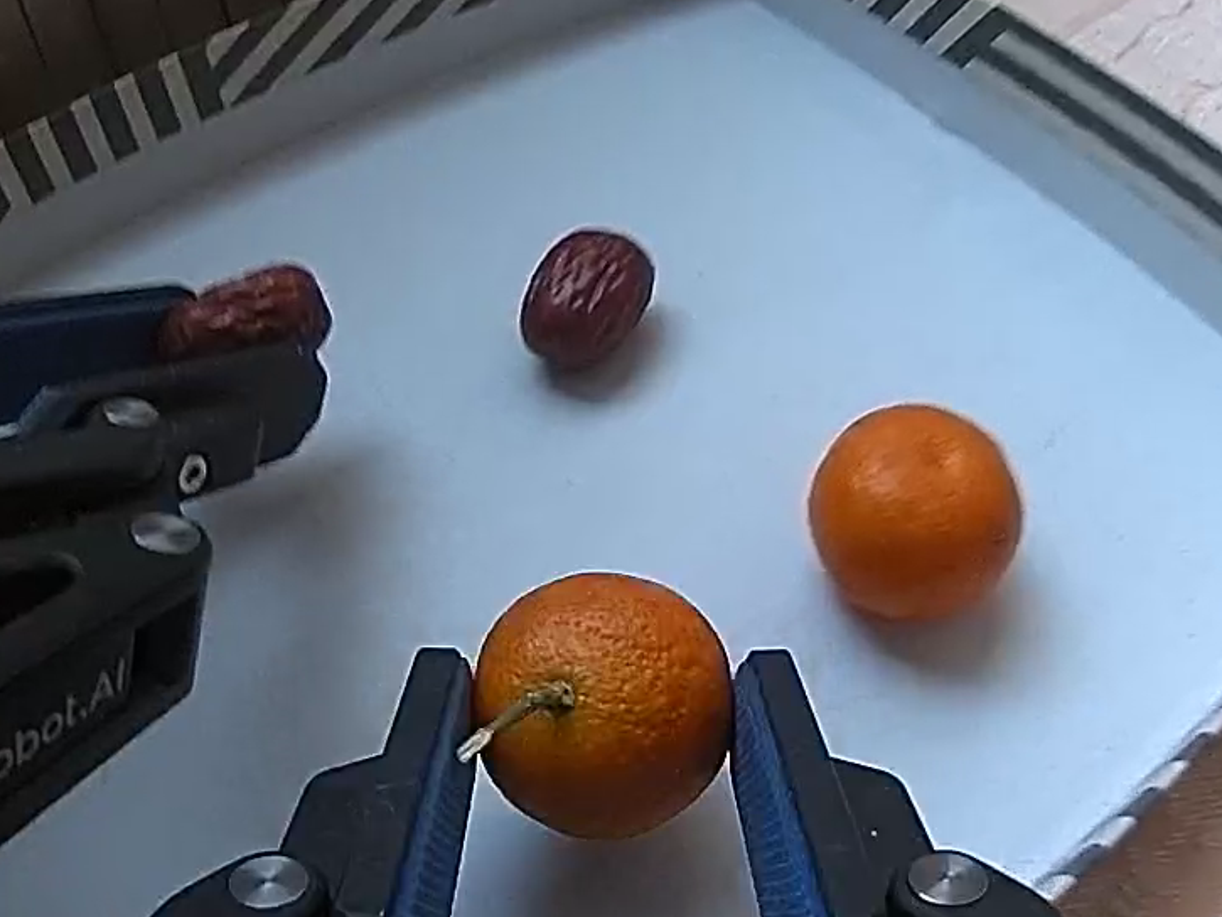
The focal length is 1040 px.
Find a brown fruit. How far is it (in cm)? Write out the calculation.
Pixel: (589, 292)
Edge pixels: (544, 360), (626, 238)
Span in the image = √((626 - 544)² + (360 - 238)²) = 147 px
Actual span ≈ 2.6 cm
Depth = focal length · actual span / span in the image = 1040 · 2.6 / 147 = 18.4 cm
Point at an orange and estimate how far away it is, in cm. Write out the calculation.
Pixel: (916, 513)
Edge pixels: (868, 413), (959, 609)
Span in the image = √((959 - 868)² + (609 - 413)²) = 216 px
Actual span ≈ 3.1 cm
Depth = focal length · actual span / span in the image = 1040 · 3.1 / 216 = 14.9 cm
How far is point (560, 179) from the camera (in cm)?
22.2
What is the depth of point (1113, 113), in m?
0.186
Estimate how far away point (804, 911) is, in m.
0.078
